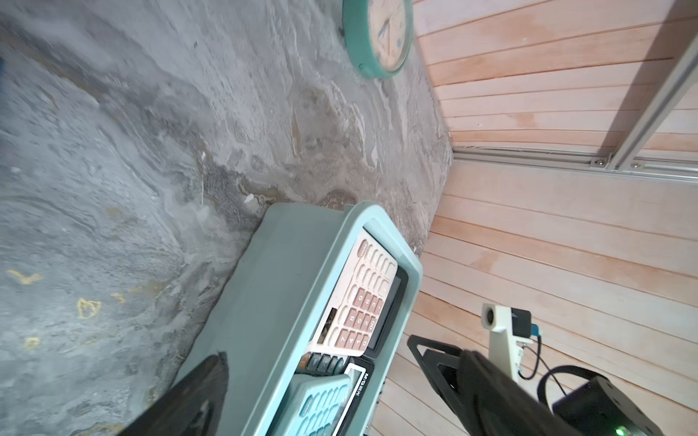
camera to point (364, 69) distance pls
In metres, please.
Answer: around 0.343 metres
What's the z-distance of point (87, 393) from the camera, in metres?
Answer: around 0.203 metres
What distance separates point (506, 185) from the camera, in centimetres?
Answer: around 72.3 centimetres
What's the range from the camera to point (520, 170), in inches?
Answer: around 28.0 inches
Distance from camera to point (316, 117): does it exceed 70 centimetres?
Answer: no
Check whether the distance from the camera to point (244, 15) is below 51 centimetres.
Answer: yes
